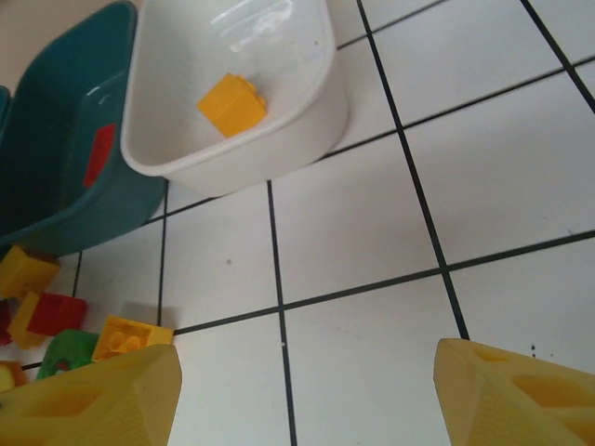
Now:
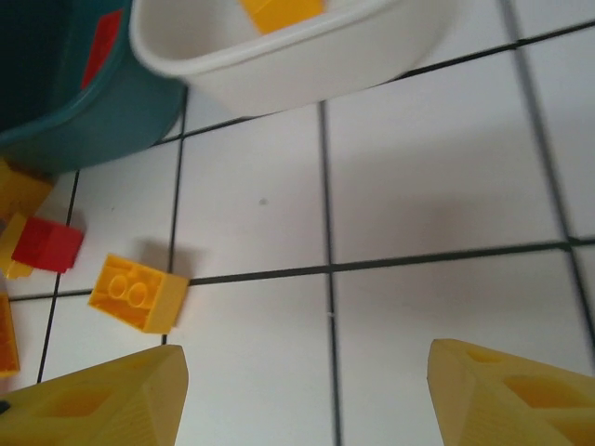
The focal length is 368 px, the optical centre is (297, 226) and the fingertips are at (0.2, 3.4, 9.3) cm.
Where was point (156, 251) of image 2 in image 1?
[147, 310]
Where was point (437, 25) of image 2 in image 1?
[341, 121]
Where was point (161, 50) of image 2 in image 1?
[145, 159]
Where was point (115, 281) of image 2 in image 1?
[114, 337]
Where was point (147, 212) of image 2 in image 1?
[138, 280]
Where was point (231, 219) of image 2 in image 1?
[205, 278]
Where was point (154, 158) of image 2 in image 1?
[143, 235]
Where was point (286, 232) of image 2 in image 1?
[247, 284]
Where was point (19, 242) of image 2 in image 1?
[33, 316]
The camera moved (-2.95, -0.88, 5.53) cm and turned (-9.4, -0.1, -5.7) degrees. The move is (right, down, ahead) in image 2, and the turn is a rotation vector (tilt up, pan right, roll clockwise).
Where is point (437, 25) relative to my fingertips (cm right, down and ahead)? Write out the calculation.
Same point in image 1: (341, 121)
Lens distortion: small
Corrected for the turn = (341, 121) rotated by (9.4, 0.1, 5.7) degrees = (358, 57)
Shift in x = 358 - 437 = -79 px
Pixels from centre = 358 - 297 = 61 px
Depth = (focal length · move right - pixels from centre · move ahead) / shift = (368 · (-2.95) - 61 · 5.53) / (-79) = (-1085.6 - 337.33) / (-79) = -1422.93 / (-79) = 18.0 cm
Right of the camera ≈ 7.0 cm
Down from the camera ≈ -9.9 cm
Offset = (right, down, depth) - fingertips = (7.0, -9.9, 18.0) - (0.2, 3.4, 9.3) = (6.8, -13.3, 8.7) cm
Between the fingers? no
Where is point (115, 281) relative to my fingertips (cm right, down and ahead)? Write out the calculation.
Same point in image 1: (114, 337)
Lens distortion: small
Corrected for the turn = (114, 337) rotated by (9.4, 0.1, 5.7) degrees = (114, 256)
Shift in y = 256 - 281 = -25 px
Pixels from centre = 256 - 226 = 30 px
Depth = (focal length · move down - pixels from centre · move ahead) / shift = (368 · (-0.88) - 30 · 5.53) / (-25) = (-323.84 - 165.9) / (-25) = -489.74 / (-25) = 19.6 cm
Right of the camera = (x - centre x) · depth / focal length = (115 - 297) · 19.6 / 368 = -9.7 cm
Down from the camera = (y - centre y) · depth / focal length = (281 - 226) · 19.6 / 368 = 2.9 cm
Offset = (right, down, depth) - fingertips = (-9.7, 2.9, 19.6) - (0.2, 3.4, 9.3) = (-9.9, -0.5, 10.3) cm
Between the fingers? no
